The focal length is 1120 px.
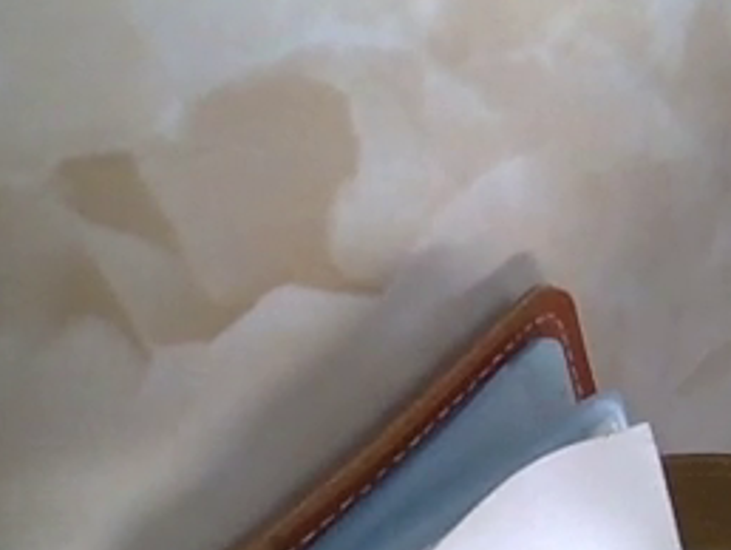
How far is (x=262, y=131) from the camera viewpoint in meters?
0.121

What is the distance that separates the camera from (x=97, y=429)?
0.354ft

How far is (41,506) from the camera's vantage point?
4.08 inches

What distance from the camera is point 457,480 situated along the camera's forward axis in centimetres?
13.4

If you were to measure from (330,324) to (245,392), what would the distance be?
14 millimetres

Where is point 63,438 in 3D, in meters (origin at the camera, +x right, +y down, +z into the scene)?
(-0.029, 0.016, 0.105)

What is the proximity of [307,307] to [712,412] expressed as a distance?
106 mm

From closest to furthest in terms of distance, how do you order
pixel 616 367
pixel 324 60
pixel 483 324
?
pixel 324 60 → pixel 483 324 → pixel 616 367

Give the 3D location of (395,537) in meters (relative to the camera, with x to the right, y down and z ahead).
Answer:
(0.003, 0.030, 0.124)

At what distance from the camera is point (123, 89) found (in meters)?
0.108

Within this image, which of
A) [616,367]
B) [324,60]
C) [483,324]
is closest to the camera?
[324,60]

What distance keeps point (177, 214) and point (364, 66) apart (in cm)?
3.2

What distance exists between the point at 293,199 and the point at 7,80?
0.036 metres

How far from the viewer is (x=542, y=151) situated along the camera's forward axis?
0.522 feet

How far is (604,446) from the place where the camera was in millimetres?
127

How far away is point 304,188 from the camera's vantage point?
12.6cm

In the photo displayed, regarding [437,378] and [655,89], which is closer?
[437,378]

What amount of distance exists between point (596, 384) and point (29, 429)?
9.8 cm

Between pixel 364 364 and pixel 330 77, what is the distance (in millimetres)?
34

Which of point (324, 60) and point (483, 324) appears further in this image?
point (483, 324)

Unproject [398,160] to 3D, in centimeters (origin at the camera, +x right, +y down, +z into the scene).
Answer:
(0.4, -1.4, 13.7)

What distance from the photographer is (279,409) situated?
125mm
